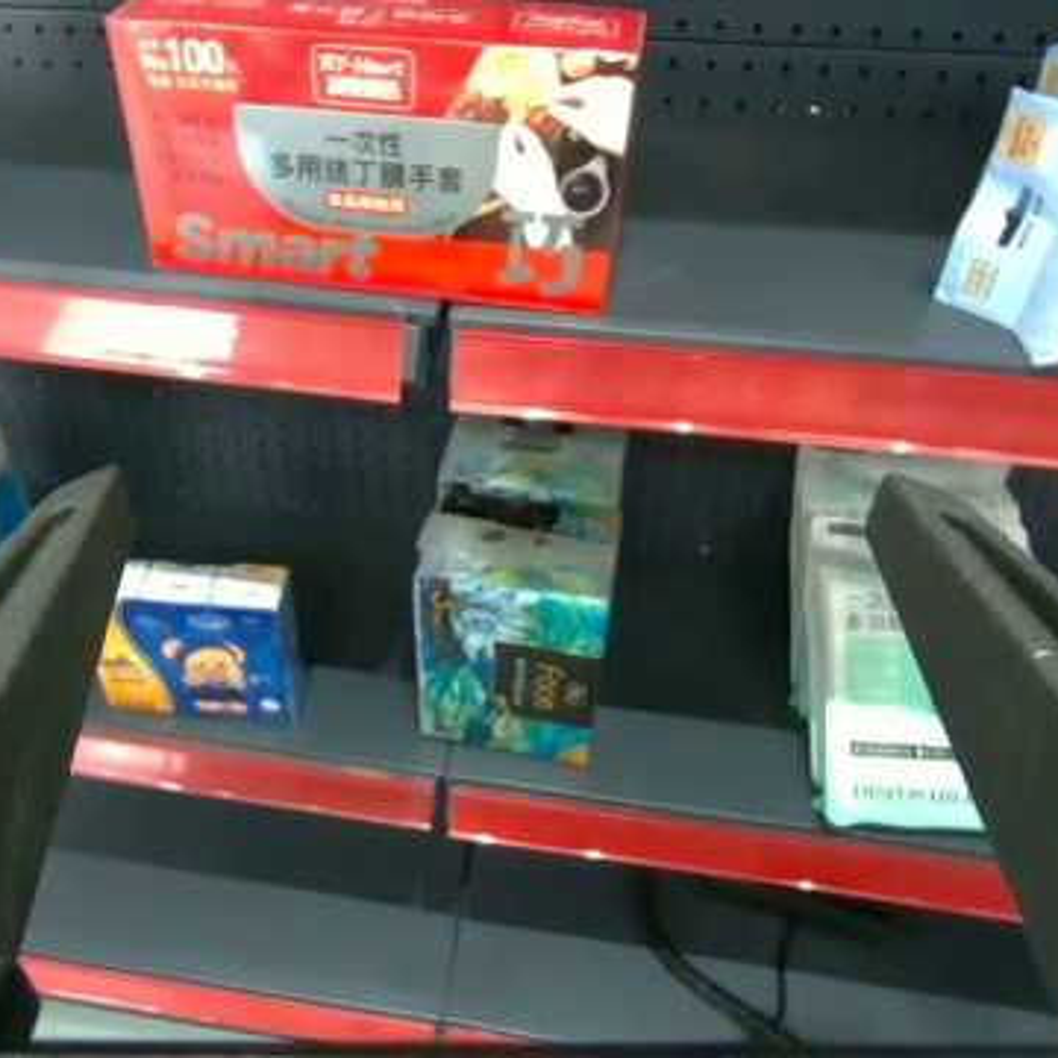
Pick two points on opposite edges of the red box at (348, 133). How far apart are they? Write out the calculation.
Real size ≈ 23.4 cm
Endpoints: (124, 109), (626, 163)
Size in the image = sqrt((626 - 124)^2 + (163 - 109)^2) = 505 px
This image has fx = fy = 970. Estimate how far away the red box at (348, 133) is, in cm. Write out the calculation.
Depth = focal length * real size / size in the image = 970 * 23.4 / 505 = 44.9 cm
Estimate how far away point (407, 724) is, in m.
0.77
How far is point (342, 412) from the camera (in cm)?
87.0
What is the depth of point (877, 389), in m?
0.45
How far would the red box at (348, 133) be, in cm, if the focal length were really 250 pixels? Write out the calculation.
Depth = focal length * real size / size in the image = 250 * 23.4 / 505 = 11.6 cm
